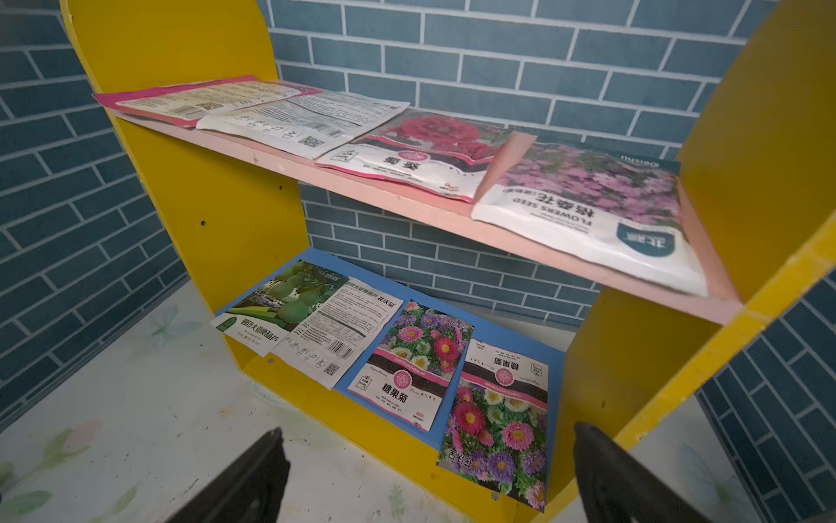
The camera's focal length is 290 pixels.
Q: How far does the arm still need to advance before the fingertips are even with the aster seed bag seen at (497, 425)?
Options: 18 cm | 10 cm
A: 18 cm
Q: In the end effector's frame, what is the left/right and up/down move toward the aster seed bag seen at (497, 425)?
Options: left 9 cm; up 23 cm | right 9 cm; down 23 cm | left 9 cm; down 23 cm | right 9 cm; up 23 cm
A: right 9 cm; down 23 cm
